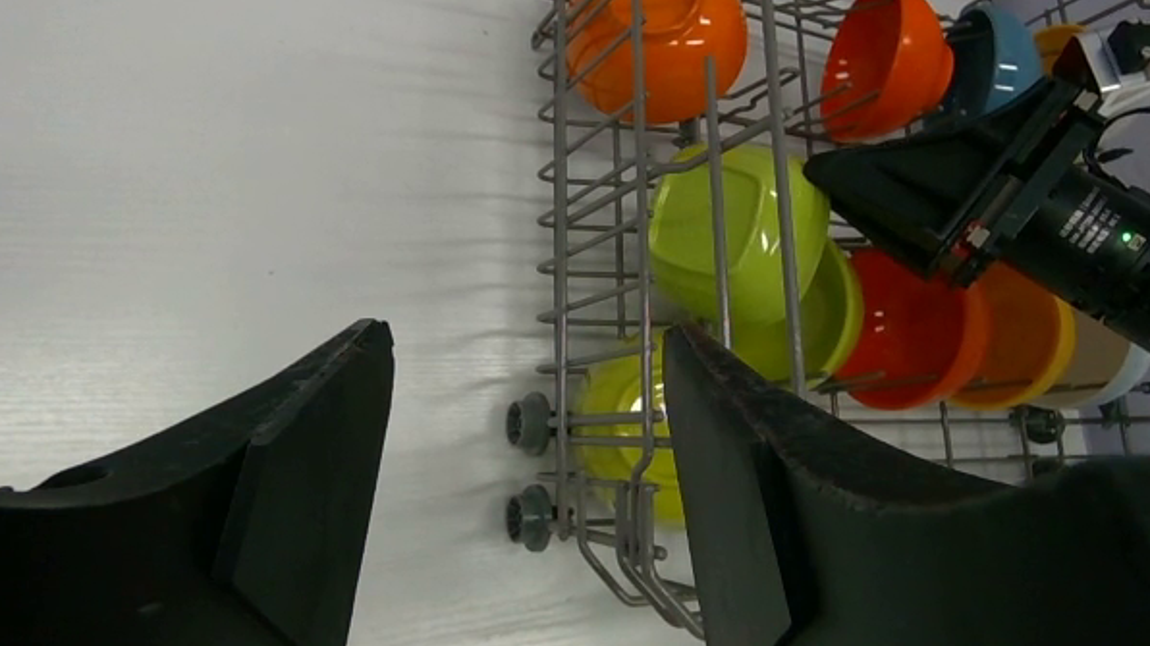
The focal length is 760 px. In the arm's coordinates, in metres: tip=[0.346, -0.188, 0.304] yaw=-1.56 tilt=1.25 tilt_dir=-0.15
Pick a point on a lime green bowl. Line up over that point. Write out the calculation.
Lime green bowl: at (830, 309)
Going straight down, the gripper lands at: (314, 439)
Offset right in the image ≈ 0.256 m
Offset up in the image ≈ 0.070 m
Image right, in the arm's axes = (cos(yaw), sin(yaw)) = (cos(-1.56), sin(-1.56)) = (0.011, -1.000)
Image up, in the arm's axes = (-sin(yaw), cos(yaw)) = (1.000, 0.011)
Move = offset right * image right + offset up * image up = 0.256 * (0.011, -1.000) + 0.070 * (1.000, 0.011) = (0.073, -0.255) m
Target = tip + move = (0.346, -0.188) + (0.073, -0.255) = (0.419, -0.443) m
Length of the move = sqrt(0.073^2 + (-0.255)^2) = 0.265 m
Lined up to begin with (within 0.02 m)? 0.265 >= 0.02, so no
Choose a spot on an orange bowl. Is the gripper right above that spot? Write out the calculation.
Orange bowl: at (693, 8)
Going straight down, the gripper lands at: (314, 439)
Offset right in the image ≈ 0.162 m
Offset up in the image ≈ 0.228 m
Image right, in the arm's axes = (cos(yaw), sin(yaw)) = (cos(-1.56), sin(-1.56)) = (0.011, -1.000)
Image up, in the arm's axes = (-sin(yaw), cos(yaw)) = (1.000, 0.011)
Move = offset right * image right + offset up * image up = 0.162 * (0.011, -1.000) + 0.228 * (1.000, 0.011) = (0.230, -0.159) m
Target = tip + move = (0.346, -0.188) + (0.230, -0.159) = (0.576, -0.347) m
Length of the move = sqrt(0.230^2 + (-0.159)^2) = 0.280 m
Lined up (within 0.02 m)? 0.280 >= 0.02, so no
